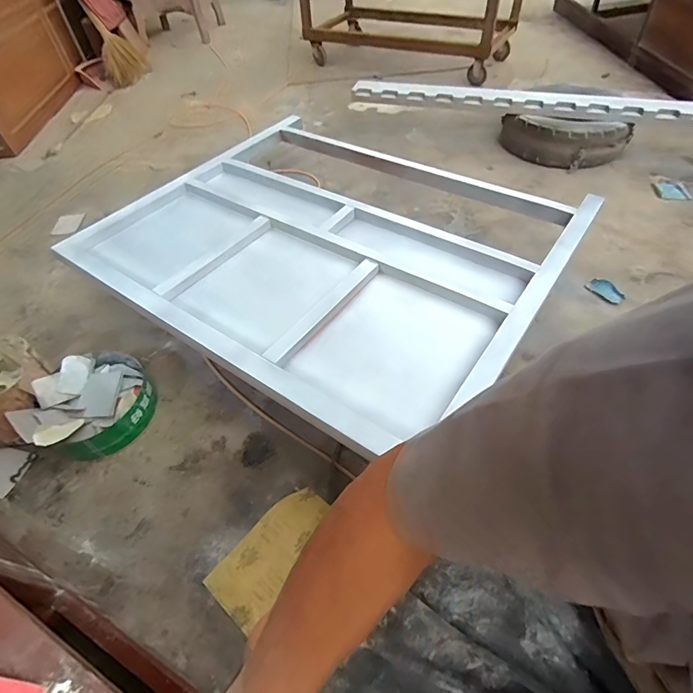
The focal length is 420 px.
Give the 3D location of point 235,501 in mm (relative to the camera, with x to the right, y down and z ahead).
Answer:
(-247, 345, 924)

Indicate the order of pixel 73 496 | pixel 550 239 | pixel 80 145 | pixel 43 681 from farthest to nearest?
pixel 80 145 > pixel 550 239 > pixel 73 496 > pixel 43 681

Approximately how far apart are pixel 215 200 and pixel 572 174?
1357 millimetres

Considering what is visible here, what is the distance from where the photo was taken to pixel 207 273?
3.573 ft

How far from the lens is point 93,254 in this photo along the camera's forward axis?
1.13 meters

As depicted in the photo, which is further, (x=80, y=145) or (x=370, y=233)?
(x=80, y=145)

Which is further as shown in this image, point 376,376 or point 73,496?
point 73,496

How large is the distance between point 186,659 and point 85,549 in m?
0.32

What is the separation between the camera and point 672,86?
203.6 centimetres

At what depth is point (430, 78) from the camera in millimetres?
2359

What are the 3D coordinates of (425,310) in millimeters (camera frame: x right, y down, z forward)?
(182, -84, 952)

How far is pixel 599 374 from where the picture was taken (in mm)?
156

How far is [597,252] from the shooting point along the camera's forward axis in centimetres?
134.1

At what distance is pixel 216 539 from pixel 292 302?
554 millimetres

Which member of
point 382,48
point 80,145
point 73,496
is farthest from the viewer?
point 382,48

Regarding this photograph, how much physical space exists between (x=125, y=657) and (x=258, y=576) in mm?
243

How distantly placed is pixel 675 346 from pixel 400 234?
3.415 feet

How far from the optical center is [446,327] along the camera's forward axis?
0.92 metres

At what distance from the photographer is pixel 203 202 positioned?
1.28 m

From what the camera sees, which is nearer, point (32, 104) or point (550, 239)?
point (550, 239)

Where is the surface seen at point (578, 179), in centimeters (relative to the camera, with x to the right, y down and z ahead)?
(90.9, -65.5, 162.5)

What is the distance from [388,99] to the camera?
1.85 meters

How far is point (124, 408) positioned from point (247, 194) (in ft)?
2.38
